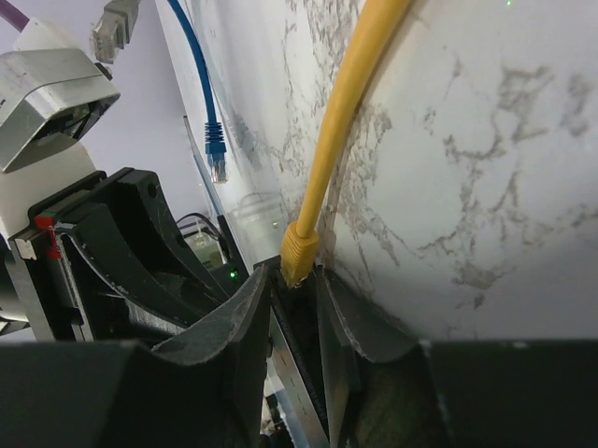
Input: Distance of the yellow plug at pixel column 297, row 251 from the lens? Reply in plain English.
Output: The yellow plug at pixel column 297, row 251 lies at roughly 13.1 centimeters from the camera.
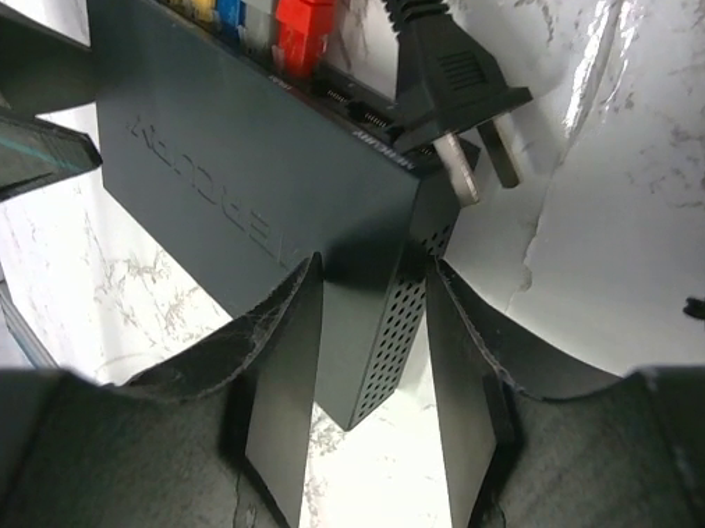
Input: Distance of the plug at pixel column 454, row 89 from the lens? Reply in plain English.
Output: The plug at pixel column 454, row 89 lies at roughly 11.1 centimeters from the camera.
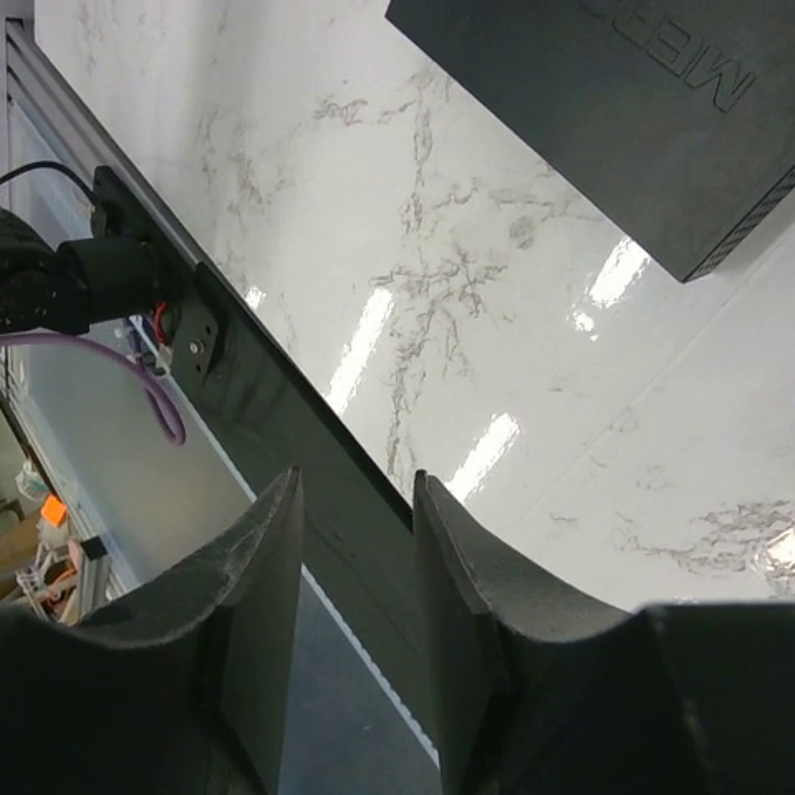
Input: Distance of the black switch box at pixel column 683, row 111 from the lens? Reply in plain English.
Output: The black switch box at pixel column 683, row 111 lies at roughly 18.8 centimeters from the camera.
